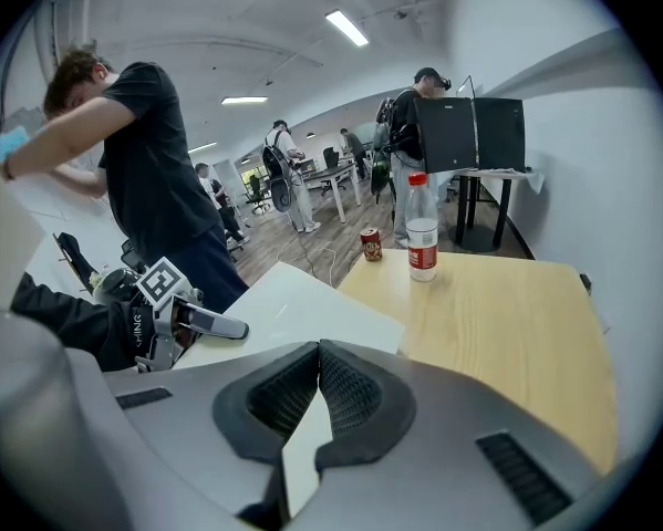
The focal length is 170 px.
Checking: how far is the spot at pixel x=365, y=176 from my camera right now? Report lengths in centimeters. 428.0 cm
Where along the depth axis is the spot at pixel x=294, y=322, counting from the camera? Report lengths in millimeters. 225 mm
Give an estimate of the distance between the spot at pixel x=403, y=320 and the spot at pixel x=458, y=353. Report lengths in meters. 0.114 m
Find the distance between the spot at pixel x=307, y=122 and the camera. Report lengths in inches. 148.2 in
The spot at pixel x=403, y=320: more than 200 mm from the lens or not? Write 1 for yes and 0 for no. 1
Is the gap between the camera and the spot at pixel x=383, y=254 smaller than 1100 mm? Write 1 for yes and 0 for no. 1
